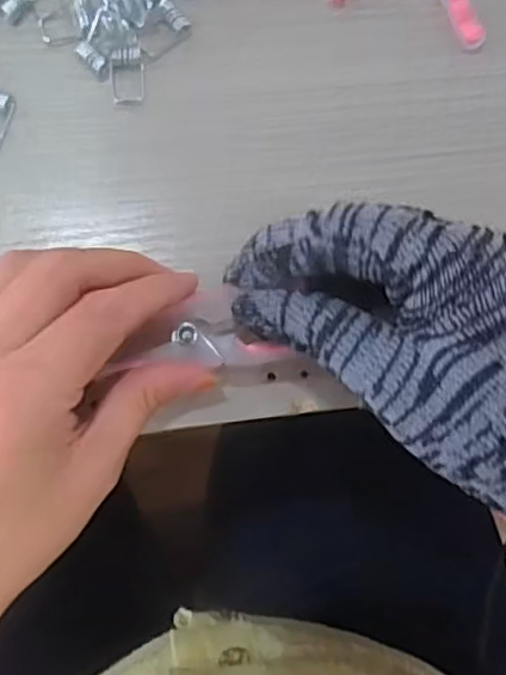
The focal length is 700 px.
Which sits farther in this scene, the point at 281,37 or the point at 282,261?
the point at 281,37

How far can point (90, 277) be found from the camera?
0.240 metres

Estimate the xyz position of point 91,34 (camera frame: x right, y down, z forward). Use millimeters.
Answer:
(-65, -122, 288)

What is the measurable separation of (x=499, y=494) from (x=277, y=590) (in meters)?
0.296

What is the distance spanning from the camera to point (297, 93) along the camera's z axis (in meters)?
0.298

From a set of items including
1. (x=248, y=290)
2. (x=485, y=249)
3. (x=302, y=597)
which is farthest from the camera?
(x=302, y=597)

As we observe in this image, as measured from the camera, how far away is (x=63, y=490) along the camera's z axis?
23.3cm

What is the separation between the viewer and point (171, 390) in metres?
0.250

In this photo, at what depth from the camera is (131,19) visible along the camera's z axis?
0.289 metres

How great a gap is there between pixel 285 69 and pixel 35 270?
0.141 metres

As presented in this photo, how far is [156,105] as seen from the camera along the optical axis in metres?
0.293

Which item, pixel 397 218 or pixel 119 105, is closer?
pixel 397 218

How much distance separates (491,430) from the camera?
8.53 inches

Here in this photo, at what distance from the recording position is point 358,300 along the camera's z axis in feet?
0.785

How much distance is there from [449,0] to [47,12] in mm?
169

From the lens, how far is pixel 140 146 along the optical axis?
0.954 feet

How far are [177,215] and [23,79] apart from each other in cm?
8.2

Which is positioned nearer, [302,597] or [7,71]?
[7,71]

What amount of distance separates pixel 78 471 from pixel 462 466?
0.126m

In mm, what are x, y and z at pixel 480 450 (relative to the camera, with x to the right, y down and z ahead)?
(72, 36, 220)

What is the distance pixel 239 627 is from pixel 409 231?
0.802 feet

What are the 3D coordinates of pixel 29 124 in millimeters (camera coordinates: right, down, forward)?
(-89, -85, 285)

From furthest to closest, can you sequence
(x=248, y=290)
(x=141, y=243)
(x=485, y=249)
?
(x=141, y=243) → (x=248, y=290) → (x=485, y=249)
